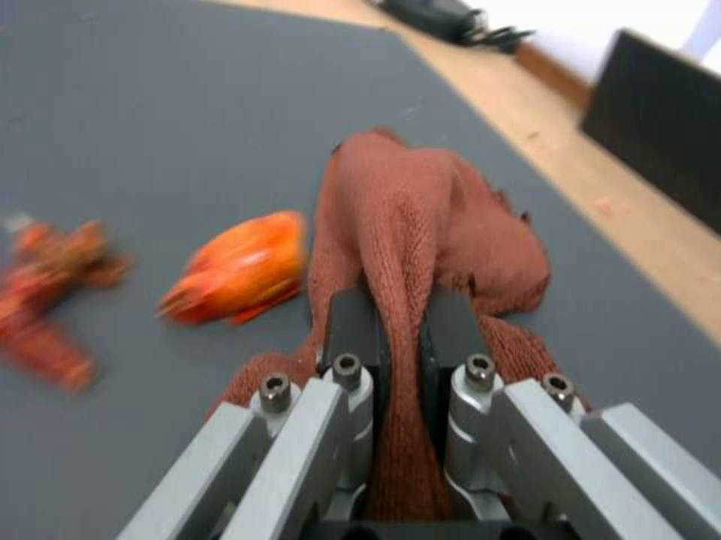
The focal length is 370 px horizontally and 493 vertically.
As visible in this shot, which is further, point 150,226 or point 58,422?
point 150,226

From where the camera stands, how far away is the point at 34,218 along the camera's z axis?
14.8 centimetres

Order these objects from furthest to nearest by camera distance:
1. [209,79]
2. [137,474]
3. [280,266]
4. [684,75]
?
[684,75] > [209,79] > [280,266] > [137,474]

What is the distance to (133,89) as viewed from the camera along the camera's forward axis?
0.222 metres

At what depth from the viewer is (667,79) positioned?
349 mm

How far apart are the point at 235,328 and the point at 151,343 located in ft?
0.094

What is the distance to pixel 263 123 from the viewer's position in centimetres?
23.6

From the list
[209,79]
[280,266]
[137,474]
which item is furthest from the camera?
[209,79]

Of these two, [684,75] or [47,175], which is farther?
[684,75]

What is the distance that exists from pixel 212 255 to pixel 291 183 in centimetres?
7.5

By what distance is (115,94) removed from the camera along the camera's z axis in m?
0.215

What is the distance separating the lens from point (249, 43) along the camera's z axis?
0.309m

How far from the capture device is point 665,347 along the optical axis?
0.666ft

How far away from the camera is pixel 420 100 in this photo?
329 millimetres

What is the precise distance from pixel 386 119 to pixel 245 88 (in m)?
0.105

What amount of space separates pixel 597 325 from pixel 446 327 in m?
0.148

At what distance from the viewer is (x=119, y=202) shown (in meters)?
0.164

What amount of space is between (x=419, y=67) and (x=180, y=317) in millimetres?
329

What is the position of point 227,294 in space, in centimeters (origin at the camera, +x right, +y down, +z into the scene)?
(-5.0, 0.6, 13.7)

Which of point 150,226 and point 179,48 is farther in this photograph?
point 179,48

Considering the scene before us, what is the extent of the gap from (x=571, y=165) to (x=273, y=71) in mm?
270

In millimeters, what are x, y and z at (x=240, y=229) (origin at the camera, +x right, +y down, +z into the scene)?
(-47, -13, 146)

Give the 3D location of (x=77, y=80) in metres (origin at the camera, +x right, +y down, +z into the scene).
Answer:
(-0.166, -0.085, 0.215)
